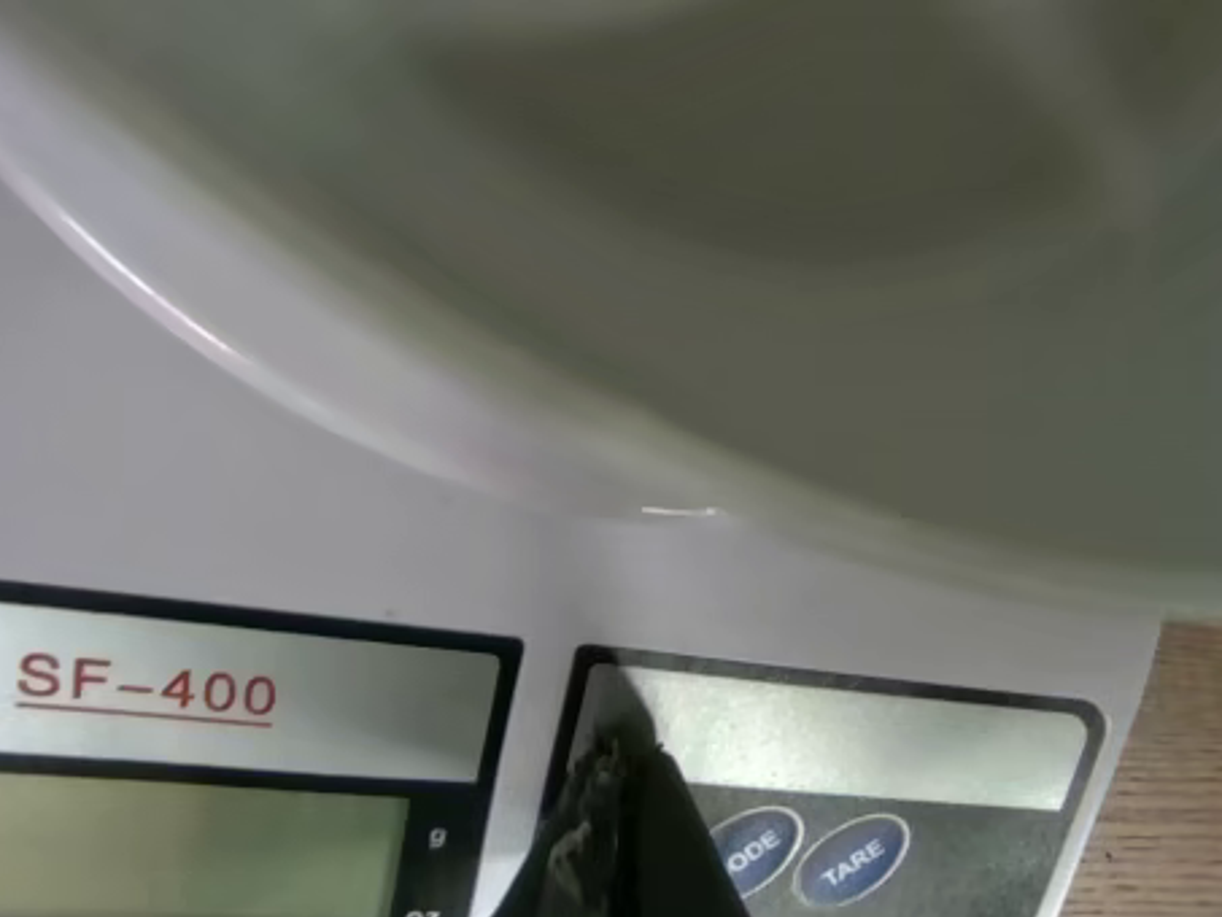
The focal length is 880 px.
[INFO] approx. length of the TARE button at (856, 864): 0.6 inches.
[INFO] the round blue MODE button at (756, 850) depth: 4.1 inches.
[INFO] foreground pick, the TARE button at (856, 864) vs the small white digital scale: The small white digital scale.
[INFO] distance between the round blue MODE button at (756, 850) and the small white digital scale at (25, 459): 3.4 inches.
